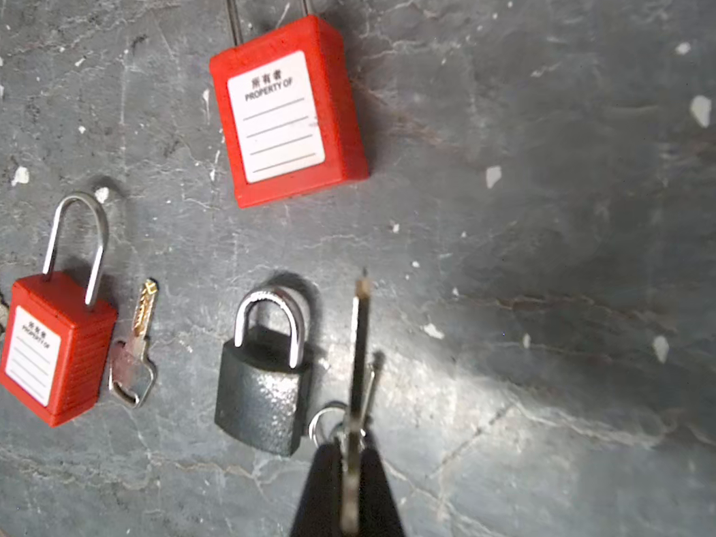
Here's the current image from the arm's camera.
If the key at (132, 373) stays put and the black padlock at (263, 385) is nudged sideways toward it, is the black padlock nudged left or right? Answer in JSON.
Answer: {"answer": "left"}
Is the left half of the image free of the key at (132, 373)? Answer in JSON.
Answer: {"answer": "no"}
